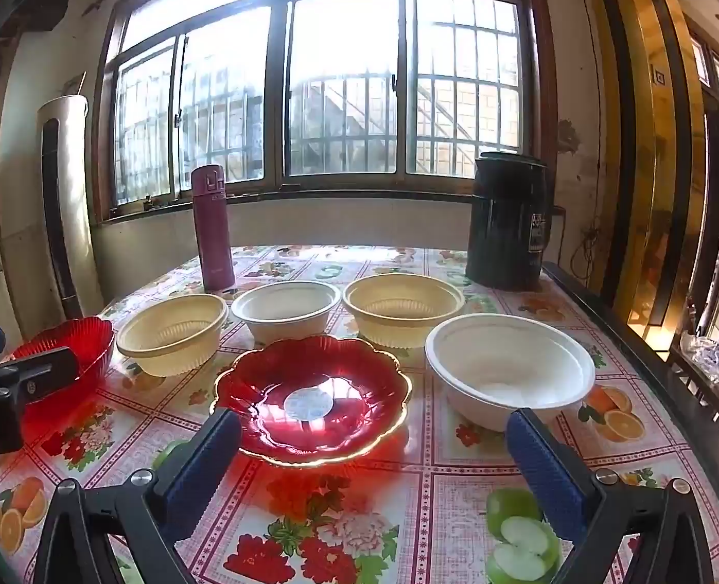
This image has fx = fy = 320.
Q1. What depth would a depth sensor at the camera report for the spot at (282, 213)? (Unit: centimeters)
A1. Roughly 142.0 cm from the viewpoint.

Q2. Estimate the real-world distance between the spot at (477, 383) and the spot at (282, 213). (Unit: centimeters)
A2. ~130.7 cm

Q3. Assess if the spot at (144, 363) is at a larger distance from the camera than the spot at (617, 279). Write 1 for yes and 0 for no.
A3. 0

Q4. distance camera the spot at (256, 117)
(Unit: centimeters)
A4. Estimated at 143.0 cm.

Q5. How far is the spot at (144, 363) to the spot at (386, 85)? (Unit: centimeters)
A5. 162.5 cm or so.

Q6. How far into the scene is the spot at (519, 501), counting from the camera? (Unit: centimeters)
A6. 15.5 cm or so.

